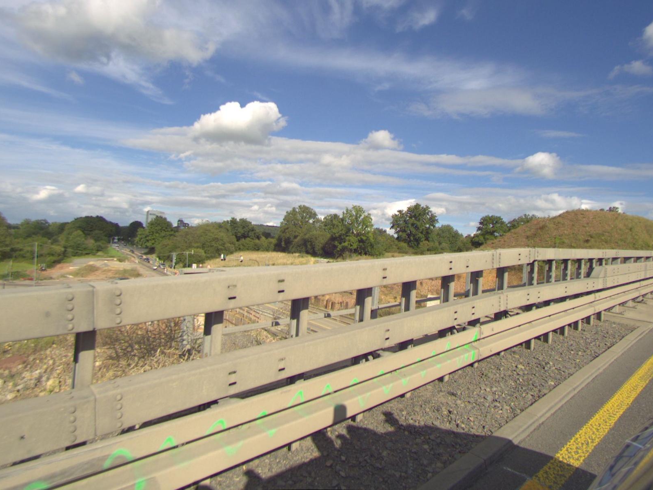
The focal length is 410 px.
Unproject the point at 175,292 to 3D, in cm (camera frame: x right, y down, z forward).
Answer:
(-2404, 719, 6372)

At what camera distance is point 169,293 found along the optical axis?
6164cm

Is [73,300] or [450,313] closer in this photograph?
[450,313]

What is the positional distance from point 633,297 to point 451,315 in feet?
113

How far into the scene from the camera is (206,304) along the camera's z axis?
5218 cm

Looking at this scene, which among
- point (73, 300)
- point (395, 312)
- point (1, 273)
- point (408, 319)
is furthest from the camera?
point (1, 273)

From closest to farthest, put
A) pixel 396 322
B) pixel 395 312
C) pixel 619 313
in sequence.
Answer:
pixel 619 313 < pixel 396 322 < pixel 395 312

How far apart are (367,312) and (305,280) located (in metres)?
27.9

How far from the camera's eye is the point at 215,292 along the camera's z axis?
67.2m

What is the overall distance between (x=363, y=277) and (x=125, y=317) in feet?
133

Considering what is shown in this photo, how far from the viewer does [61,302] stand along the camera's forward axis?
4426 cm

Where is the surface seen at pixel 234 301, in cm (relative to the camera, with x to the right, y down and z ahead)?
(-1331, 776, 5817)

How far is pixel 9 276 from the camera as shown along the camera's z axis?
65.4m

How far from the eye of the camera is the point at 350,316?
4604cm

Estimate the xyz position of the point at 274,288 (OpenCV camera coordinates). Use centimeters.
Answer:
(-914, 718, 7016)

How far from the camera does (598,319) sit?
7.63 meters

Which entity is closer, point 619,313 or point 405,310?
point 619,313

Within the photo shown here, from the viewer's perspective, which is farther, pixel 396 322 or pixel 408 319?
pixel 408 319

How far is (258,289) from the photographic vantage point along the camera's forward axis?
240 ft

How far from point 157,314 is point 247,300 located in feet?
36.4

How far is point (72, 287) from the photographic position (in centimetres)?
6008

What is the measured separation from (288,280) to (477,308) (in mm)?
31735

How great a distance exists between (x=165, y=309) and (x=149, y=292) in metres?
12.6
